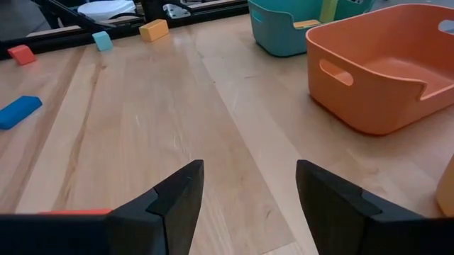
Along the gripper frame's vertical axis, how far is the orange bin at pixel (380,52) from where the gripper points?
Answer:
0.043 m up.
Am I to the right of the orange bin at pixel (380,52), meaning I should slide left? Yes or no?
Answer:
No.
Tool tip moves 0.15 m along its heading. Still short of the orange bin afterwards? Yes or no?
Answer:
Yes.
